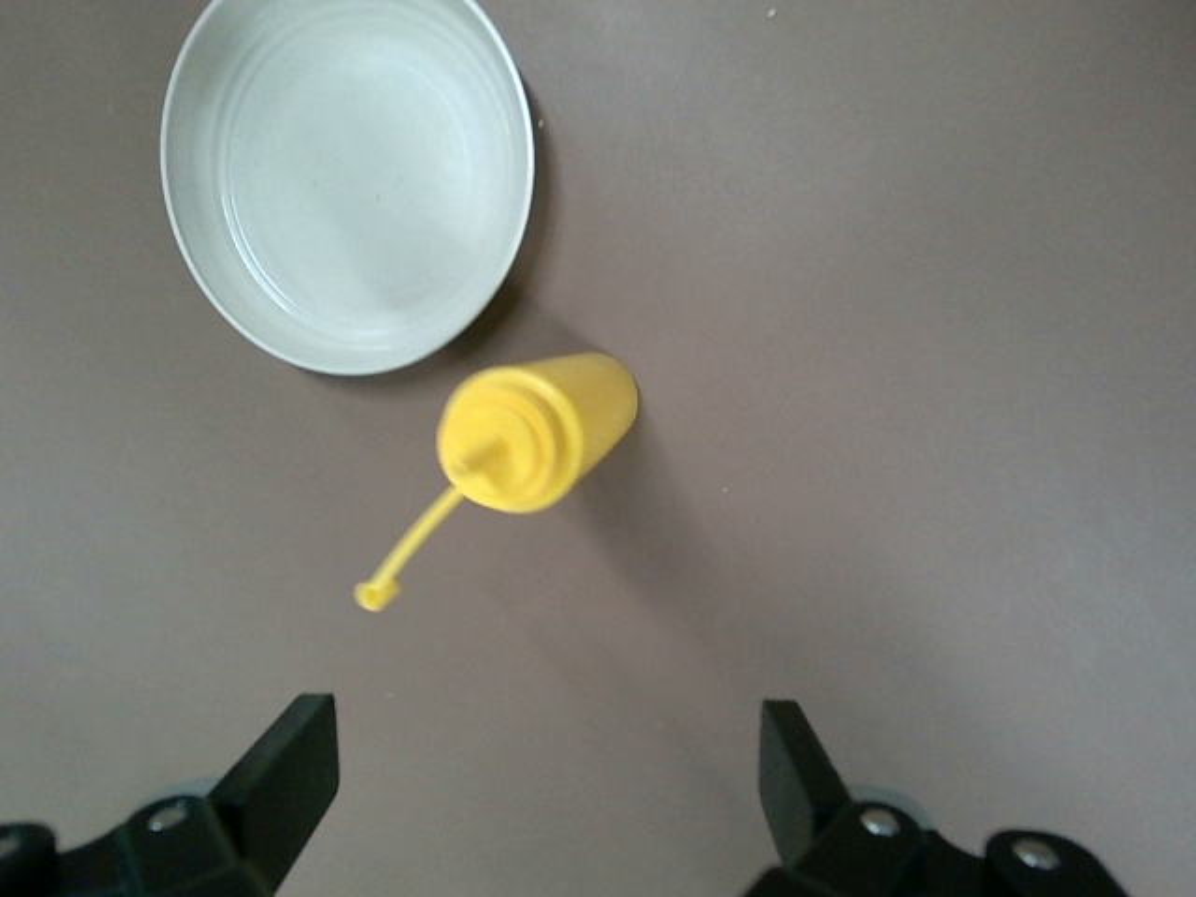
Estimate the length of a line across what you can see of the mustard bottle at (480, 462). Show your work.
Real span: about 4.1 cm
Opposite edges: (447, 405), (510, 513)
Apparent span = sqrt((510 - 447)^2 + (513 - 405)^2) = 125 px
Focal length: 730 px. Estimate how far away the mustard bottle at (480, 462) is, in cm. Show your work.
Distance = focal length * real span / apparent span = 730 * 4.1 / 125 = 23.9 cm
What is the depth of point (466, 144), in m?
0.35
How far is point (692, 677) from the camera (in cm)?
38.7
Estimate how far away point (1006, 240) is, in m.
0.32
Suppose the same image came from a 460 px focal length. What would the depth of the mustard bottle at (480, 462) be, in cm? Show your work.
Distance = focal length * real span / apparent span = 460 * 4.1 / 125 = 15.1 cm
